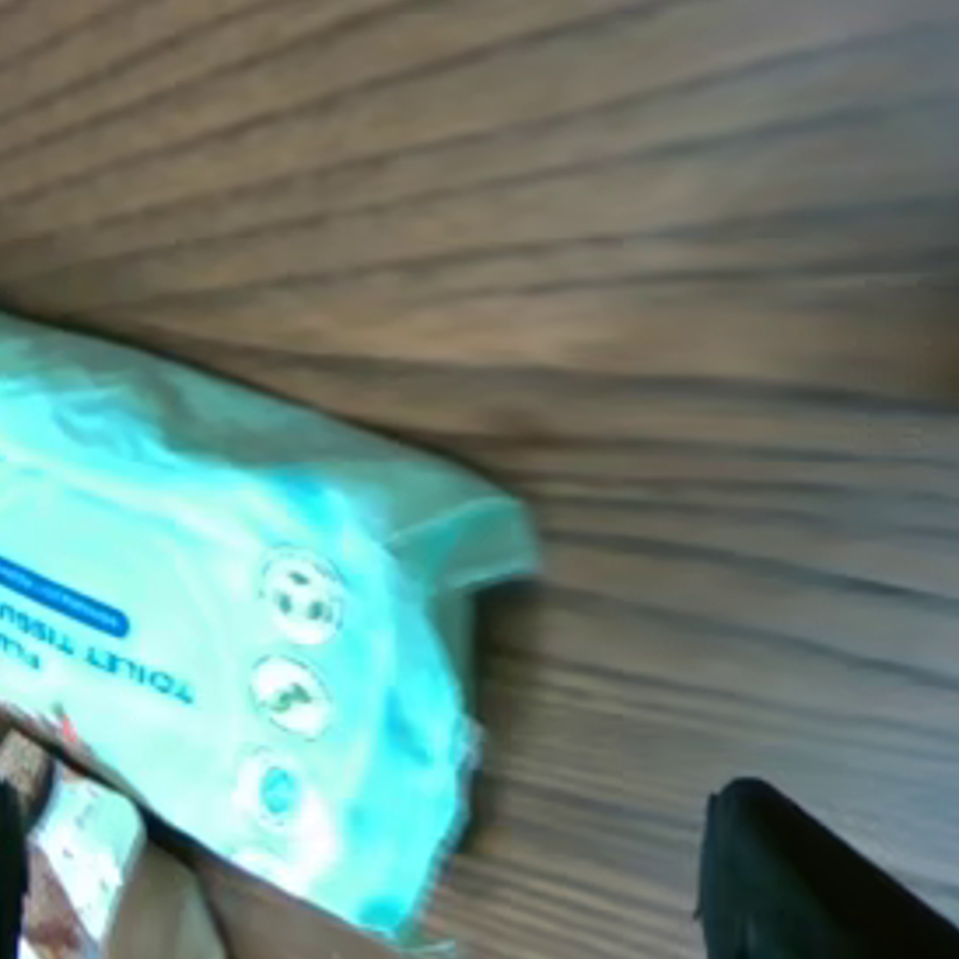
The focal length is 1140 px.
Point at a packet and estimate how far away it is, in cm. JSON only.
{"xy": [215, 561], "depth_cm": 15.5}
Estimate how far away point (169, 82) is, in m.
0.162
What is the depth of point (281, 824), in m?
0.161
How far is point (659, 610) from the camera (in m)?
0.144
